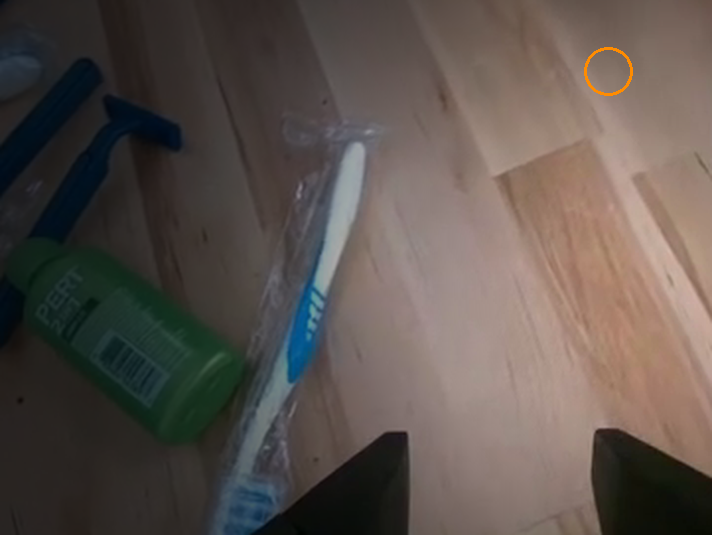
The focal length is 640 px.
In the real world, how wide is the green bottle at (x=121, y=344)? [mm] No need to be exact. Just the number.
37

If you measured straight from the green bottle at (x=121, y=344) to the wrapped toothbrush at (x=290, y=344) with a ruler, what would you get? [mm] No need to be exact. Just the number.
55

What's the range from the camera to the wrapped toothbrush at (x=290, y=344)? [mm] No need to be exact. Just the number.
216

